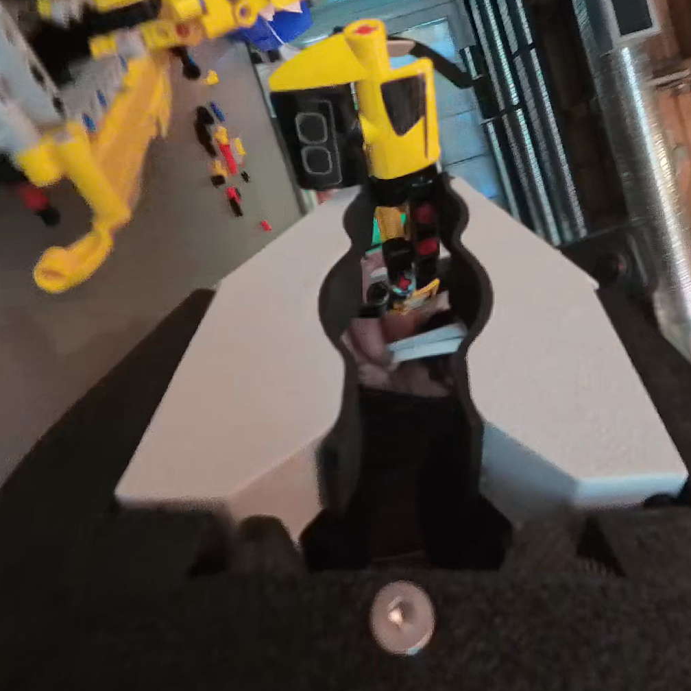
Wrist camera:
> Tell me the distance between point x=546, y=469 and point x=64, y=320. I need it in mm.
about 174 mm
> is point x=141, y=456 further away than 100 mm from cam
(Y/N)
N
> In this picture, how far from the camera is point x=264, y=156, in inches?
about 26.0 in
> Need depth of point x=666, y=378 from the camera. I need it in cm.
about 7.6 cm
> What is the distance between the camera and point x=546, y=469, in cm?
about 6.8 cm
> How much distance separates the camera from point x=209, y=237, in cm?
about 36.6 cm
